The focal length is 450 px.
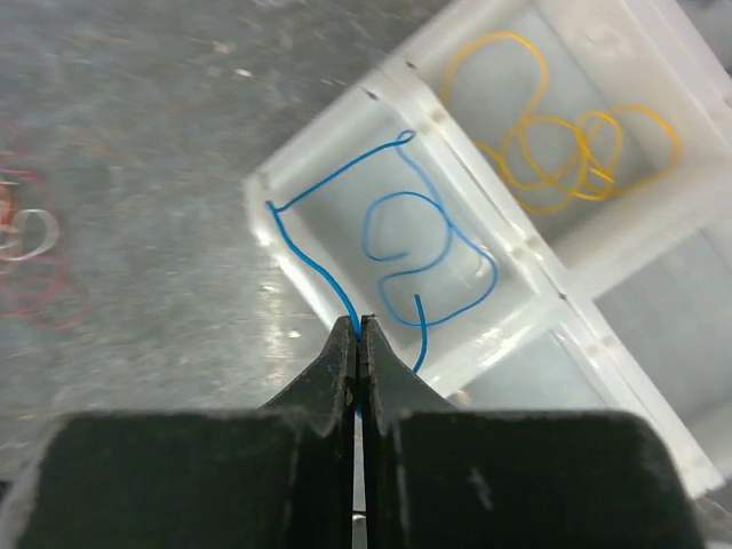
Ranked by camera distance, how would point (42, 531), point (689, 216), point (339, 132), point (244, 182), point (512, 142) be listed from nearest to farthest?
1. point (42, 531)
2. point (689, 216)
3. point (339, 132)
4. point (512, 142)
5. point (244, 182)

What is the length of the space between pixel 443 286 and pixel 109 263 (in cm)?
27.4

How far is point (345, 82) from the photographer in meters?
0.33

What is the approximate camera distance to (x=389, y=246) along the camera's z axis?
33.5 cm

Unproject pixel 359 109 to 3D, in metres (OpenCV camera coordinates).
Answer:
(-0.003, -0.106, 0.284)

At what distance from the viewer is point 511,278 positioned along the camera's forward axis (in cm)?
27.6

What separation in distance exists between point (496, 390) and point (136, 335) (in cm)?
29.7

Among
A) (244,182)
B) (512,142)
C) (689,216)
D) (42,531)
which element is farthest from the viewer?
(244,182)

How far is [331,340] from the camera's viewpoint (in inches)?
4.93

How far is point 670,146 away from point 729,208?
5.3cm

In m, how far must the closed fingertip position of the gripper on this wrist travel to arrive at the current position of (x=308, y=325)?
0.21

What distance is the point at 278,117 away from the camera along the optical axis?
336mm

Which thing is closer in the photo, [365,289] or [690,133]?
[690,133]

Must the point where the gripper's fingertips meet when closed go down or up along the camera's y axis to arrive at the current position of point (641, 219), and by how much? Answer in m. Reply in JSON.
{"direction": "up", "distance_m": 0.049}

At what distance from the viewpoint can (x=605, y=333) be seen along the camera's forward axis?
0.820 ft

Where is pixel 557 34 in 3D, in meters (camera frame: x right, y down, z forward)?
(0.131, -0.162, 0.299)

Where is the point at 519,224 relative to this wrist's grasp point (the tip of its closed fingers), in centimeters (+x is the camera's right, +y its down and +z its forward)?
(8.9, -4.6, 9.9)

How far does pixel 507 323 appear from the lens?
0.847 ft

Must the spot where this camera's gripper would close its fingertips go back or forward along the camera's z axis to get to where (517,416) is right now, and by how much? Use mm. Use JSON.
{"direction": "back", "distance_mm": 115}

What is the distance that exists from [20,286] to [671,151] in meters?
0.50

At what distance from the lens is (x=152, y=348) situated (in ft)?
1.23

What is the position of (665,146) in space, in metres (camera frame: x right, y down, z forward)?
(0.185, -0.079, 0.271)

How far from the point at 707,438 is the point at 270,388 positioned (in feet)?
1.05

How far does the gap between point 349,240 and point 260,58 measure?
0.15 meters

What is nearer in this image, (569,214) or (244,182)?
(569,214)

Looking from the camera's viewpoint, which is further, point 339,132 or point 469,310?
point 469,310

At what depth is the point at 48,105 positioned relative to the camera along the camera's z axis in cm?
35.7
